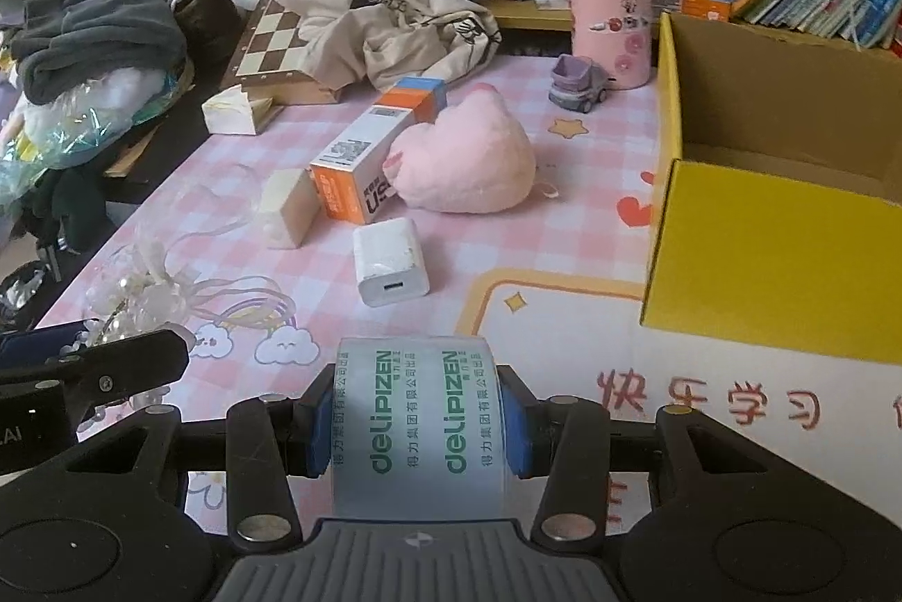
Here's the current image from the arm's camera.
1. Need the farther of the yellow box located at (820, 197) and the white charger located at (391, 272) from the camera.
The white charger is farther.
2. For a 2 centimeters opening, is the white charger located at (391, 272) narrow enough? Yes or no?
No
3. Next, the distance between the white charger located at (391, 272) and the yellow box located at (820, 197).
That's roughly 24.1 centimeters.
